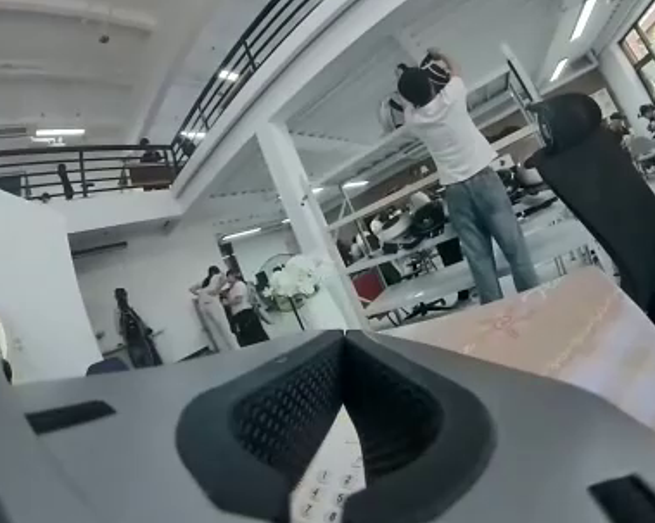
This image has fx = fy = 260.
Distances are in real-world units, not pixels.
Q1. Quick check: how far is point (322, 59) from point (562, 35)? Roughly is fine.
A1. 3.6m

Q2. How far into the scene is point (280, 109), counting from the camera? Roughly is fine.
A2. Roughly 2.1m.

Q3. Give me the direct distance from point (280, 109) to point (182, 195). Roughly is fine.
A3. Close to 2.5m.

Q4. Which is at less depth: point (458, 163) or point (299, 49)?
A4. Point (458, 163) is in front.

Q5. Camera-to-point (322, 59) range? Roughly is fine.
A5. Around 1.7m.

